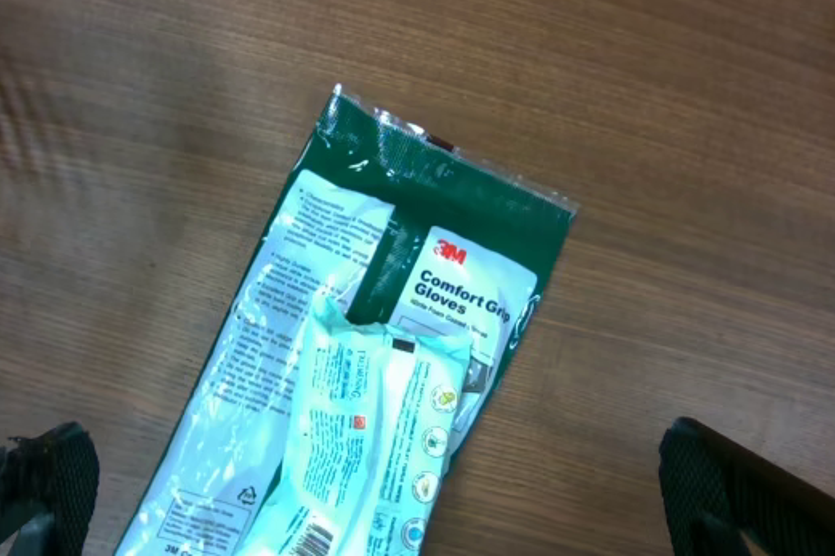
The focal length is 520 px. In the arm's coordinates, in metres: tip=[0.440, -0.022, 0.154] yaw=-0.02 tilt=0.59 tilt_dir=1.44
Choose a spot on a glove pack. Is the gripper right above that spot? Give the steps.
Glove pack: at (457, 295)
Spot straight below the gripper: (365, 387)
Gap right in the image ≈ 0.045 m
Gap up in the image ≈ 0.042 m
Image right, in the arm's axes = (cos(yaw), sin(yaw)) = (cos(-0.02), sin(-0.02)) = (1.000, -0.020)
Image up, in the arm's axes = (-sin(yaw), cos(yaw)) = (0.020, 1.000)
Move = gap right * image right + gap up * image up = 0.045 * (1.000, -0.020) + 0.042 * (0.020, 1.000) = (0.046, 0.041) m
Goal = tip + move = (0.440, -0.022) + (0.046, 0.041) = (0.486, 0.019) m
Length of the move = sqrt(0.046^2 + 0.041^2) = 0.062 m
Lined up (within 0.02 m)? 0.062 >= 0.02, so no
